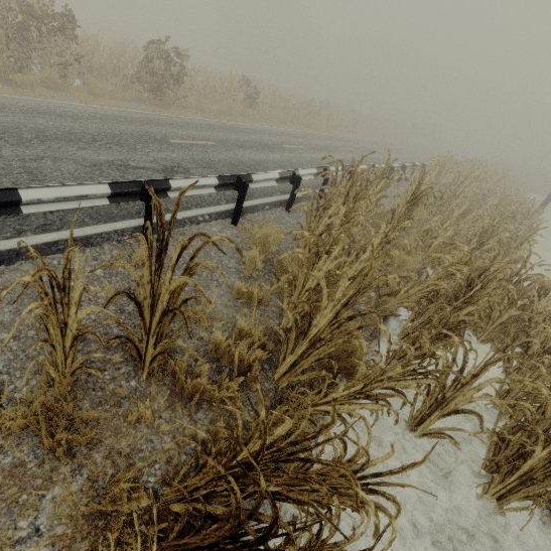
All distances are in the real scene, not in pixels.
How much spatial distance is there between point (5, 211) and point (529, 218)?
1749cm

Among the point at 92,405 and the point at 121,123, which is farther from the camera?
the point at 121,123

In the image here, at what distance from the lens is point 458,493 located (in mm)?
3746

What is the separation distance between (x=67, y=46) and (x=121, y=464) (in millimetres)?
15476

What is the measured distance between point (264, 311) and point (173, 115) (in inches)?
454

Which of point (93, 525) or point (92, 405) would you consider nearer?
point (93, 525)

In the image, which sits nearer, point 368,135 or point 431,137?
point 368,135

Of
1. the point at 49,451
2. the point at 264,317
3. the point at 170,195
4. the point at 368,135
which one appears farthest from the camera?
the point at 368,135

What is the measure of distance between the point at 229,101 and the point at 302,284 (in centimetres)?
1761

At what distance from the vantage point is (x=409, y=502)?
3.46 meters

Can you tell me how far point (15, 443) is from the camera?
7.49 ft

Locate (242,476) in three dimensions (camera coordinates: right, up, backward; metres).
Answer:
(-0.17, -1.04, -1.66)

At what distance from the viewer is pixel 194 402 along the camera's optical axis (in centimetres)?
276

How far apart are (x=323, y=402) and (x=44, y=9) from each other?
50.3 ft

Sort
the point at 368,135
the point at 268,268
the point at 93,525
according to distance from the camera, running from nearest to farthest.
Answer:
1. the point at 93,525
2. the point at 268,268
3. the point at 368,135

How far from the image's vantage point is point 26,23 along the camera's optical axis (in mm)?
10561

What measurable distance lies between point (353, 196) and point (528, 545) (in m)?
4.73

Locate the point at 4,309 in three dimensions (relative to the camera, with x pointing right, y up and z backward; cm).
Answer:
(-277, -35, -316)

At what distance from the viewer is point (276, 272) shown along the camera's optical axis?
17.1 ft

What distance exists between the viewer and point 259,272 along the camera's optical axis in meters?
5.29

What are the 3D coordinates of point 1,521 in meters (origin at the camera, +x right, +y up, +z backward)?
(-1.71, -1.53, -1.94)

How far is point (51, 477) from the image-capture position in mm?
2198

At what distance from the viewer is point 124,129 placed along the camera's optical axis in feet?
28.4
